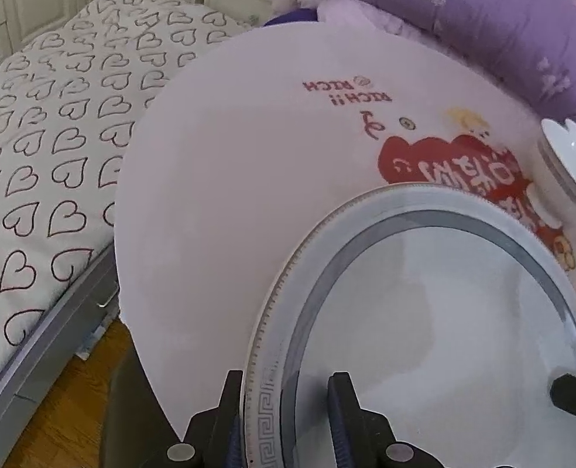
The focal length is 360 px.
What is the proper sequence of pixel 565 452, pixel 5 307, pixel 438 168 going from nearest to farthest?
pixel 565 452
pixel 438 168
pixel 5 307

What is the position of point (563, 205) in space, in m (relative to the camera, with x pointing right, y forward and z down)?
(0.284, 0.314, -0.040)

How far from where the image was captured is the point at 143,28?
1.084 metres

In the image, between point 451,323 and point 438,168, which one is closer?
point 451,323

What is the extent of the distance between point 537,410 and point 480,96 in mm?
466

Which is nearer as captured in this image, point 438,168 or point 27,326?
point 438,168

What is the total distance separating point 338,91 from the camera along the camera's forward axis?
0.356 metres

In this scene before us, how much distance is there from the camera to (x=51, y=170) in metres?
0.752

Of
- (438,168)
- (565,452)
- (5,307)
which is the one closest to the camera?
(565,452)

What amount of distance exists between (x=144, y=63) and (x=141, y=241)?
1.007 meters

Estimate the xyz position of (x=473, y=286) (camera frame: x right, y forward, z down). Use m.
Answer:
(0.095, 0.175, 0.024)

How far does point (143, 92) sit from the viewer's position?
3.053ft

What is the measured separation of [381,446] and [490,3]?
79.3 centimetres

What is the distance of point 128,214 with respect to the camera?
0.213 meters

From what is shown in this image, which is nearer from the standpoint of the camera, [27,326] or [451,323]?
[451,323]

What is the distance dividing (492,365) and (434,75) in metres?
0.417

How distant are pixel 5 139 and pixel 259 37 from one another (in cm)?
82.0

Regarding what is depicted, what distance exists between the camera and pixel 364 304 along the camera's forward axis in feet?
0.482

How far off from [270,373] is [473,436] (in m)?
0.111

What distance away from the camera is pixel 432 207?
16.7 cm

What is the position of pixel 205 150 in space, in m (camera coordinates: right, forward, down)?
(-0.058, 0.259, -0.060)

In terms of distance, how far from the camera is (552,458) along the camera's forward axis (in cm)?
13.8

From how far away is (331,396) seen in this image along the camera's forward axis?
10.3cm
